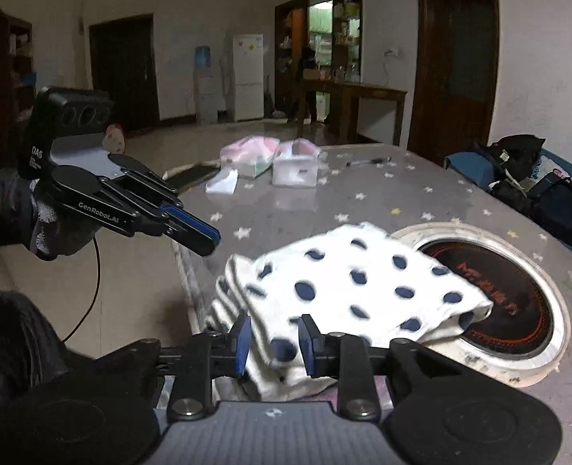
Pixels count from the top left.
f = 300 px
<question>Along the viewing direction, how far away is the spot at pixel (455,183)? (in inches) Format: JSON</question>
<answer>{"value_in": 24.9}</answer>
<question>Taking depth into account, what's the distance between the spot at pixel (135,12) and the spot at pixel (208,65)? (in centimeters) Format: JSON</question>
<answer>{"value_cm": 165.8}</answer>
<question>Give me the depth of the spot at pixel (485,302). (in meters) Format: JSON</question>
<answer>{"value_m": 0.245}</answer>
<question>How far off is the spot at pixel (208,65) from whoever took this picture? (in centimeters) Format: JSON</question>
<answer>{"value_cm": 425.7}</answer>
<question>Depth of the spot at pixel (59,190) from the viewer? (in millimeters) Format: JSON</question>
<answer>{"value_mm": 158}</answer>
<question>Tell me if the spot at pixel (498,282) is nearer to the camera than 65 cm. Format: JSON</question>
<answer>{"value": true}</answer>
